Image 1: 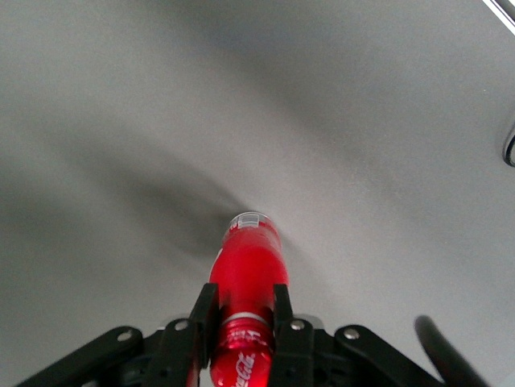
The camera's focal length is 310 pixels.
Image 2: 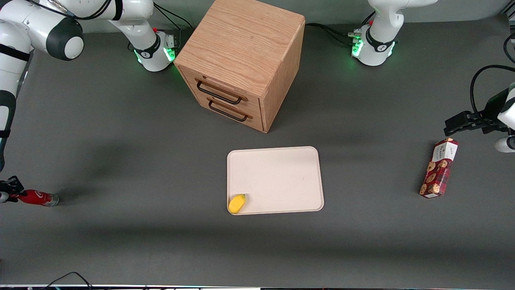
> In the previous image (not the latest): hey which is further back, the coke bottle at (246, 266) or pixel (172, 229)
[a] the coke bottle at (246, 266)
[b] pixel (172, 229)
[b]
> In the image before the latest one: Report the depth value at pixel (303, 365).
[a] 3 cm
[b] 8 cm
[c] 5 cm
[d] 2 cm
[b]
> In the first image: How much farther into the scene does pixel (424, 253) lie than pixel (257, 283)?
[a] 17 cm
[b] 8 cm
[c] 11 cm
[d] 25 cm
[a]
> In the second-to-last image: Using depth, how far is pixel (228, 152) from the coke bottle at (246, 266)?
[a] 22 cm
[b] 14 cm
[b]
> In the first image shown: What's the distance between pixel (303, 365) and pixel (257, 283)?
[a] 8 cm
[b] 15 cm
[a]
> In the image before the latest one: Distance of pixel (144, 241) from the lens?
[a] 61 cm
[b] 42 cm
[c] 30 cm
[c]
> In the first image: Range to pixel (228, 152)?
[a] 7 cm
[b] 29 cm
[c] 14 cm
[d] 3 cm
[b]
